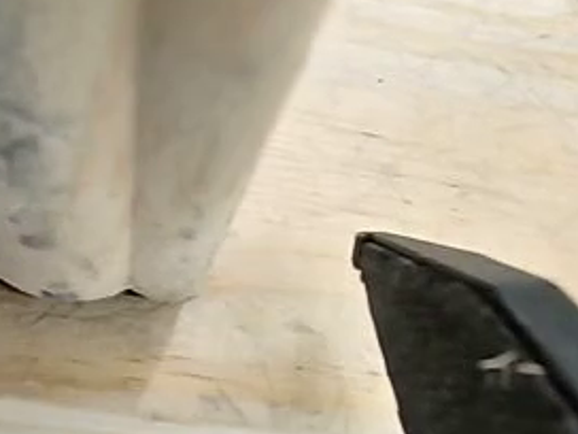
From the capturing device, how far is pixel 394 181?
0.435 feet

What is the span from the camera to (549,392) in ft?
0.227

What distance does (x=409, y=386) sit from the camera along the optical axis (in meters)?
0.090

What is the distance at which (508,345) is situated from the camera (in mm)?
74

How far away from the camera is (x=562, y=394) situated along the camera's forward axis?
6.8cm

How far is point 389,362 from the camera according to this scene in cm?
9.8
